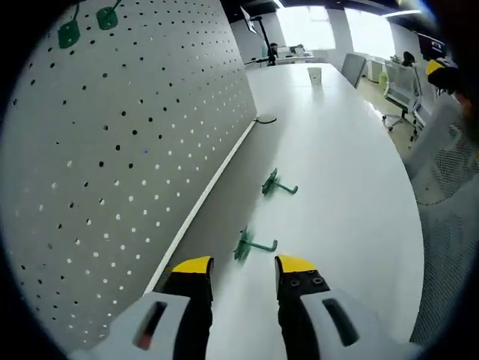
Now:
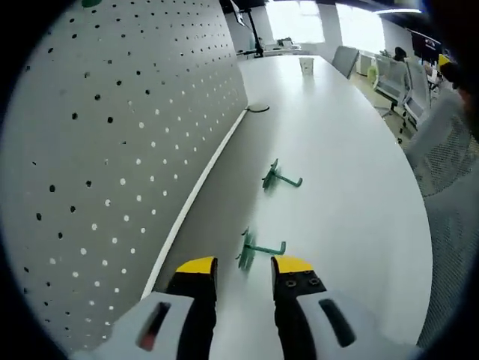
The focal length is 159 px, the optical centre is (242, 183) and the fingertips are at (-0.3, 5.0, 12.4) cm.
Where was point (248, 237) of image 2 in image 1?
[246, 235]
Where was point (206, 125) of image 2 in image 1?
[216, 136]
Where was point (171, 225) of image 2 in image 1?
[174, 234]
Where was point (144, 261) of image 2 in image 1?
[148, 264]
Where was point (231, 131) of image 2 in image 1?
[239, 142]
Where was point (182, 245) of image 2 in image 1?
[184, 250]
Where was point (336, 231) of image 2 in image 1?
[327, 233]
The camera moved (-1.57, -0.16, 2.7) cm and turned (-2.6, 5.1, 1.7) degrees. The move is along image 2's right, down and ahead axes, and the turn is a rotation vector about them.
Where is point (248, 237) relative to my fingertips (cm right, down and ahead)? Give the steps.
Same point in image 1: (246, 235)
Lens distortion: small
Corrected for the turn = (246, 235) rotated by (2.6, -5.1, -1.7) degrees = (233, 227)
Disparity in x = 233 - 248 = -15 px
Pixels from centre = 233 - 242 = -9 px
Depth = (focal length · move right - pixels from centre · move ahead) / disparity = (159 · (-1.57) - (-9) · 2.7) / (-15) = (-249.63 - (-24.3)) / (-15) = -225.33 / (-15) = 15.0 cm
Right of the camera ≈ 0.6 cm
Down from the camera ≈ 5.3 cm
Offset = (right, down, depth) - fingertips = (0.6, 5.3, 15.0) - (-0.3, 5.0, 12.4) = (0.9, 0.3, 2.6) cm
Would the fingertips close on that exact spot? no
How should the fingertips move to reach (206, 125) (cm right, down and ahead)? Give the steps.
Same point in image 1: (216, 136)
Lens distortion: small
Corrected for the turn = (216, 136) rotated by (2.6, -5.1, -1.7) degrees = (199, 128)
Disparity in x = 199 - 206 = -7 px, too small to triangulate
Depth ≈ 22.9 cm
Right of the camera ≈ -5.4 cm
Down from the camera ≈ -8.9 cm
Offset = (right, down, depth) - fingertips = (-5.4, -8.9, 22.9) - (-0.3, 5.0, 12.4) = (-5.1, -13.9, 10.5) cm
Would the fingertips close on that exact spot? no
